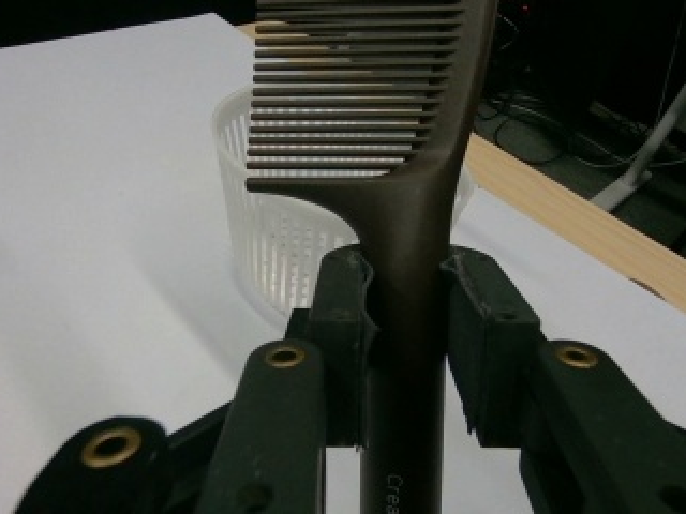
The basket at pixel (277, 230) lies at a distance from pixel (236, 275) of about 8.3 centimeters.
Pixel (644, 225) lies at a distance from pixel (618, 191) of about 14.0 centimeters.
Pixel (410, 78) lies at a distance from pixel (552, 285) of about 26.8 centimeters.
Pixel (129, 28) lies at a distance from pixel (577, 266) of about 50.3 centimeters.
The depth gap between pixel (410, 78) and the farther pixel (552, 285) is 22.9 centimeters.
Looking through the camera, the basket at pixel (277, 230) is about 22.2 centimeters away.
From the lens, pixel (236, 275) is about 29.3 centimeters away.
Pixel (618, 191) is at a depth of 145.7 centimeters.
